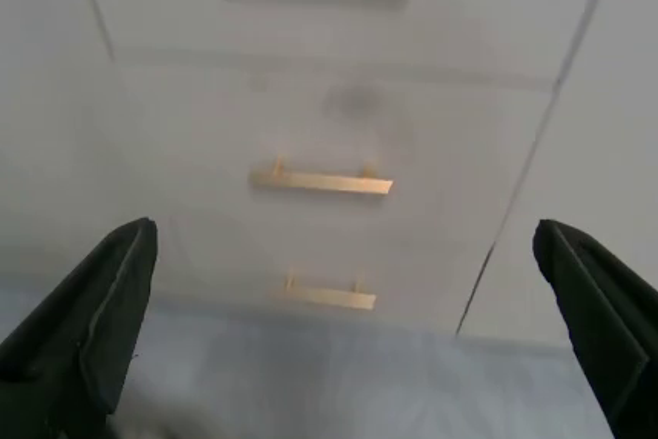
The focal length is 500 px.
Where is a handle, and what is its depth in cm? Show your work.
Position in the image: (278, 178)
Endpoints: (257, 171), (391, 181)
Size in the image = √((391 − 257)² + (181 − 171)²) = 134 px
Real size ≈ 15.8 cm
Distance from the camera = focal length × real size / size in the image = 500 × 15.8 / 134 = 59.0 cm
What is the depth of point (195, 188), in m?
0.63
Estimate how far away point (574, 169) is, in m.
0.53
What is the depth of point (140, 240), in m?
0.11
